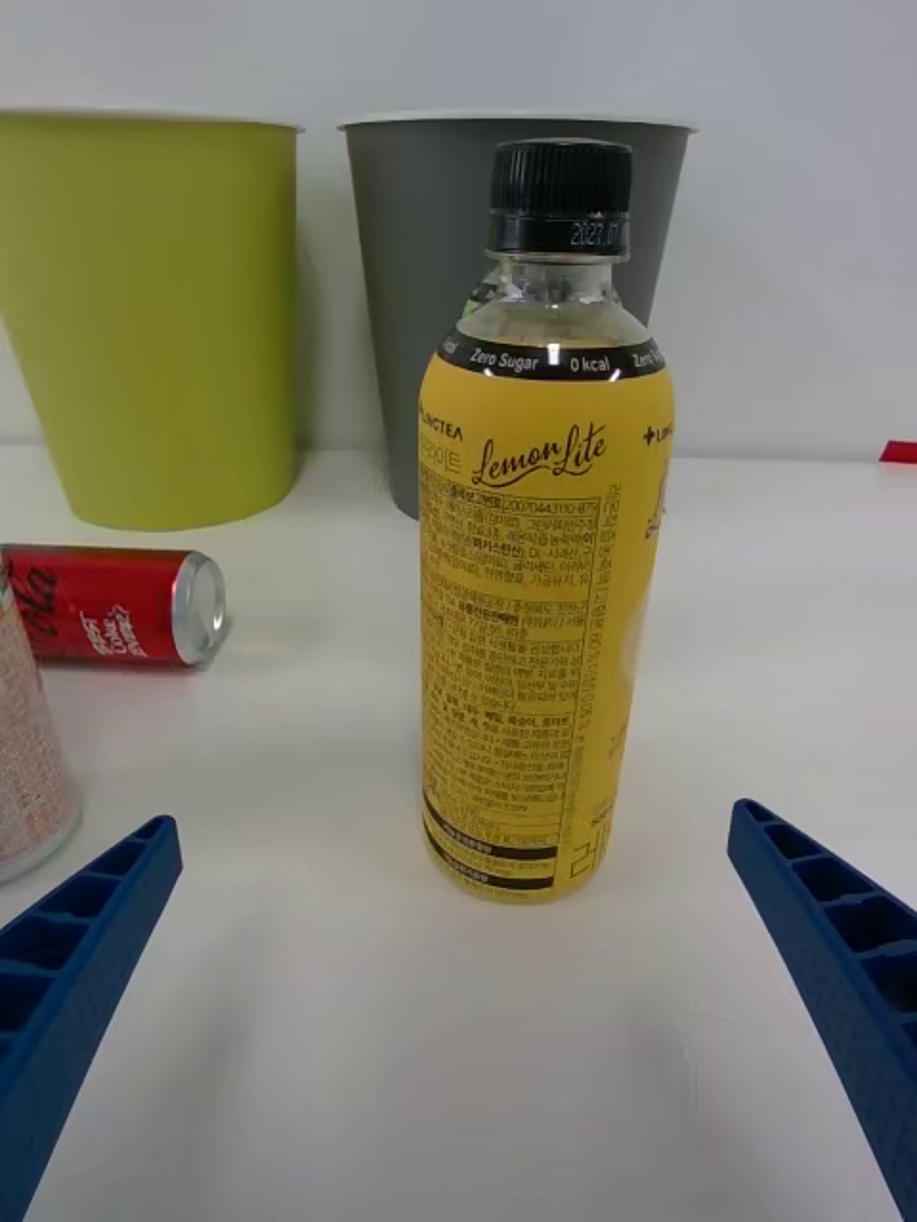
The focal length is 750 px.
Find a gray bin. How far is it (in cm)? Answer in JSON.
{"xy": [409, 287], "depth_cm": 41.9}
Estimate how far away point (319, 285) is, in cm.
56.5
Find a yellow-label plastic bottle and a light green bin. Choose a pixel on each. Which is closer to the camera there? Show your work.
Yellow-label plastic bottle: pixel (545, 573), depth ~ 17.6 cm
Light green bin: pixel (155, 316), depth ~ 41.8 cm
Compare the depths: 17.6 < 41.8
Closer: yellow-label plastic bottle
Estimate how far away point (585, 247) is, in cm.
15.5
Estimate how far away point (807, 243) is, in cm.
54.9
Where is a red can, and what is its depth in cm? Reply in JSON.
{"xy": [106, 608], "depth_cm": 32.7}
